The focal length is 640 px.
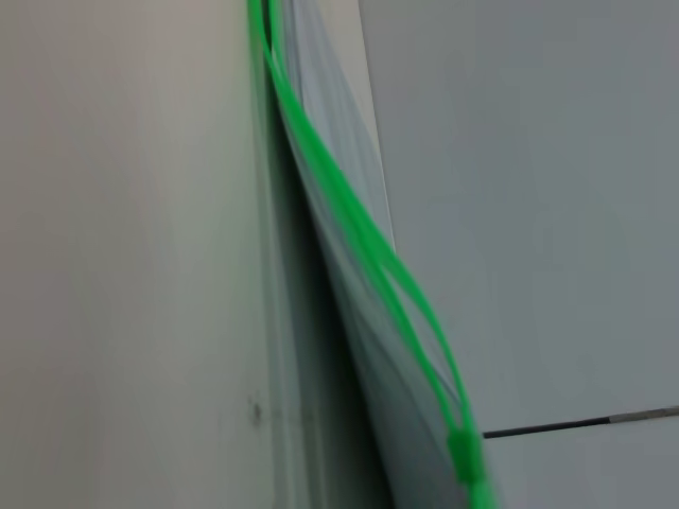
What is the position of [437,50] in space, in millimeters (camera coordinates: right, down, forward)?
(66, -150, 471)

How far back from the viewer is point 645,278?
1.283 ft

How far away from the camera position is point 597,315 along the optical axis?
39.3 centimetres

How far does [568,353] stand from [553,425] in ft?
0.144

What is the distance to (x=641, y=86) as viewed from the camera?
1.380 feet

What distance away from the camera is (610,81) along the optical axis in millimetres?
427

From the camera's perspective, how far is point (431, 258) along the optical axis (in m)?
0.432

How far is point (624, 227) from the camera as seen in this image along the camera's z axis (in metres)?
0.402

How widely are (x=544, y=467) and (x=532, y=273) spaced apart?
11.7 centimetres

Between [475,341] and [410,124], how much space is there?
16.2 centimetres

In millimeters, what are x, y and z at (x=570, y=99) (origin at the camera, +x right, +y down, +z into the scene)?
(149, -105, 432)

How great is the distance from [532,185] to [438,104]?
9.0 centimetres

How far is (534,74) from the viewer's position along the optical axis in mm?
443

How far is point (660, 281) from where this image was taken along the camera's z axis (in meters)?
0.388
